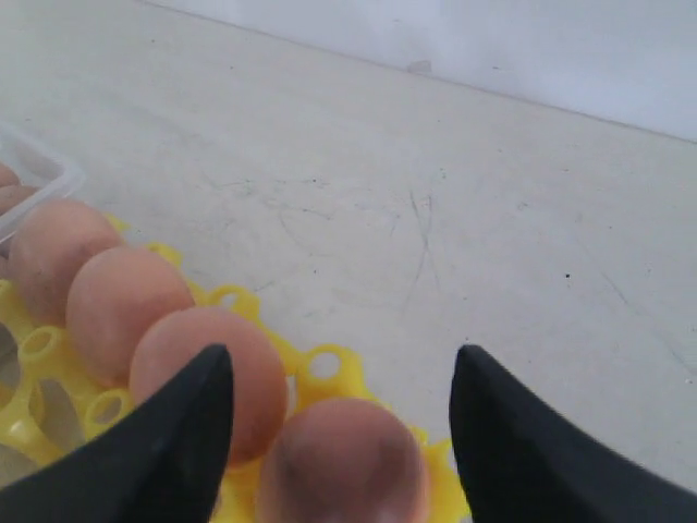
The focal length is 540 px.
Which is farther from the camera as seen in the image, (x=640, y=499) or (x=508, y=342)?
(x=508, y=342)

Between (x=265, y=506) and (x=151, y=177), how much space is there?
0.260 metres

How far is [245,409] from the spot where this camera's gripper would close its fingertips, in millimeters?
40

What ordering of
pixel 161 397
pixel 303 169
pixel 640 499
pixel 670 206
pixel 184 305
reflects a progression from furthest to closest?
pixel 303 169
pixel 670 206
pixel 184 305
pixel 161 397
pixel 640 499

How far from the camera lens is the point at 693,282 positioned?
21.5cm

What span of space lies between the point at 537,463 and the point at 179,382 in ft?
0.199

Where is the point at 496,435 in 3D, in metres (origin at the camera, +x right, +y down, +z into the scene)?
(0.025, 0.033, 0.092)

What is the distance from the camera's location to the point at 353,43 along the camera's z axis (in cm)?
39.6

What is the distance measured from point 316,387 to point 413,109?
22.5 cm

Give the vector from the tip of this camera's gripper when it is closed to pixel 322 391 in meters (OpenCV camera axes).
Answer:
(-0.007, 0.014, 0.042)

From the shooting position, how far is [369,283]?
247 millimetres

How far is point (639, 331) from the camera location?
204 mm

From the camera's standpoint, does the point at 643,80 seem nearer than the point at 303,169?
Yes

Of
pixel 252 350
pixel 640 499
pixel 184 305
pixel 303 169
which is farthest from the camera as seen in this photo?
pixel 303 169

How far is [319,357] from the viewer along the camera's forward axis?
173 millimetres

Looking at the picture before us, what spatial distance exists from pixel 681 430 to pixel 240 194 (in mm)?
236

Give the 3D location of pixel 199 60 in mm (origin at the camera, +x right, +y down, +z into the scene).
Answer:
(-123, -150, 453)

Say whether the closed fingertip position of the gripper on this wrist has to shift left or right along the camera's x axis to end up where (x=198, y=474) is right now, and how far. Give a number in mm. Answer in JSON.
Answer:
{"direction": "left", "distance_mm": 26}

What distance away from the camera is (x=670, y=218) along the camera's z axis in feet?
0.789

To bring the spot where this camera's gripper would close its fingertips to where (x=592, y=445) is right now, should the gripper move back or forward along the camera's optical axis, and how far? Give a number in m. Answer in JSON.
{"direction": "back", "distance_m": 0.041}

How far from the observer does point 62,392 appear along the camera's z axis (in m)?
0.202

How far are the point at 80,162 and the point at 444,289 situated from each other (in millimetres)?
274

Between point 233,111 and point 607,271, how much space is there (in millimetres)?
266

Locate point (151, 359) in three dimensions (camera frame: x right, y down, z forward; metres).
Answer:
(-0.054, 0.033, 0.150)

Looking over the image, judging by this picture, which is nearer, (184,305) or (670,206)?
(184,305)

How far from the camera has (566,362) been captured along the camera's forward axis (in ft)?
0.661

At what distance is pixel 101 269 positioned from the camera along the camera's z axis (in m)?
0.184
